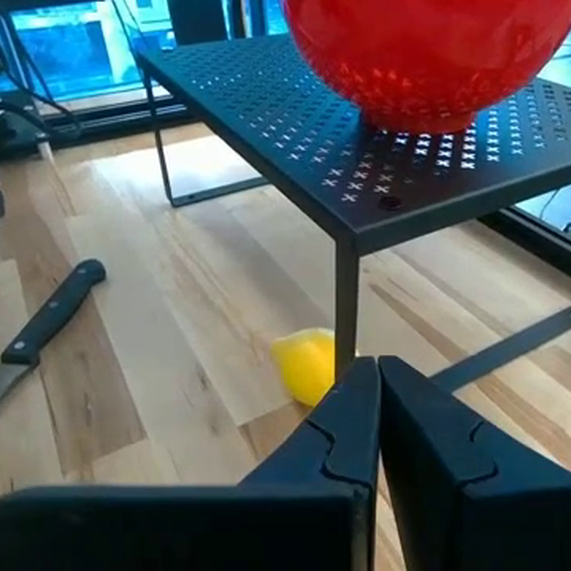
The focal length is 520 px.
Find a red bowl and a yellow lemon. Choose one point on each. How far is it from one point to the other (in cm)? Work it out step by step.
Red bowl: at (425, 61), depth ≈ 20.9 cm
Yellow lemon: at (305, 349), depth ≈ 28.6 cm
Offset in the image plane ≈ 13.7 cm
Depth offset = 28.6 - 20.9 = 7.7 cm
Straight-line distance = √(offset in the image plane² + depth offset²) = √(13.7² + 7.7²) = 15.7 cm
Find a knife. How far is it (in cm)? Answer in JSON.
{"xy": [19, 357], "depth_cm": 31.3}
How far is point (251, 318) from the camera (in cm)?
35.9
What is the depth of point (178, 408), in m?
0.295
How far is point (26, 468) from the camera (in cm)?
26.2
